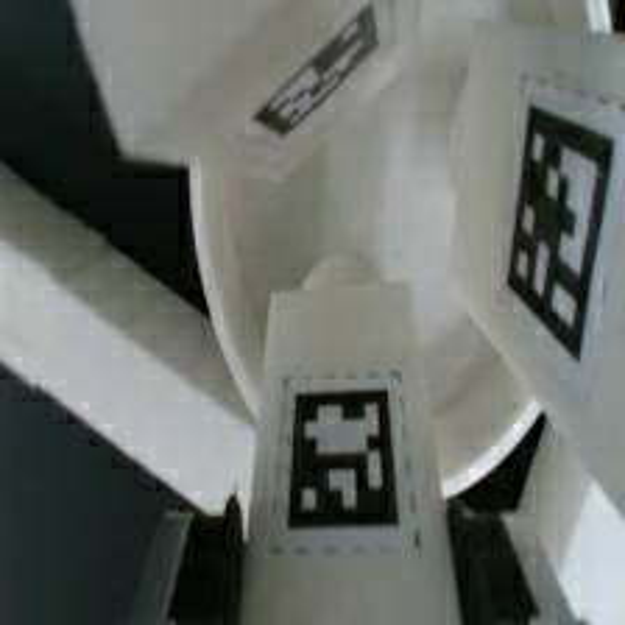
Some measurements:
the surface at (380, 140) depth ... 13.3 cm
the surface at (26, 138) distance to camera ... 15.4 cm
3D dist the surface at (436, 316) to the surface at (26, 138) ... 14.4 cm
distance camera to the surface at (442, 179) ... 13.2 cm
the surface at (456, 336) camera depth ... 13.8 cm
